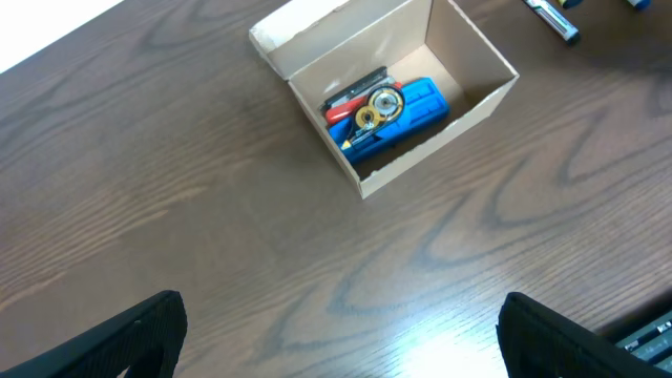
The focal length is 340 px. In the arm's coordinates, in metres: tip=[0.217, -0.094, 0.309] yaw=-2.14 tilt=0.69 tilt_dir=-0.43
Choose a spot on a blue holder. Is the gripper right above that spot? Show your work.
Blue holder: at (425, 108)
Where the gripper would land: (367, 276)
Gap right in the picture ≈ 0.073 m
Gap up in the picture ≈ 0.201 m
Picture right, in the arm's axes = (cos(yaw), sin(yaw)) = (cos(-2.14), sin(-2.14)) = (-0.539, -0.842)
Picture up, in the arm's axes = (-sin(yaw), cos(yaw)) = (0.842, -0.539)
Move = gap right * picture right + gap up * picture up = 0.073 * (-0.539, -0.842) + 0.201 * (0.842, -0.539) = (0.130, -0.170) m
Target = tip + move = (0.217, -0.094) + (0.130, -0.170) = (0.347, -0.264) m
Length of the move = sqrt(0.130^2 + (-0.170)^2) = 0.214 m
Lined up (within 0.02 m)? 0.214 >= 0.02, so no
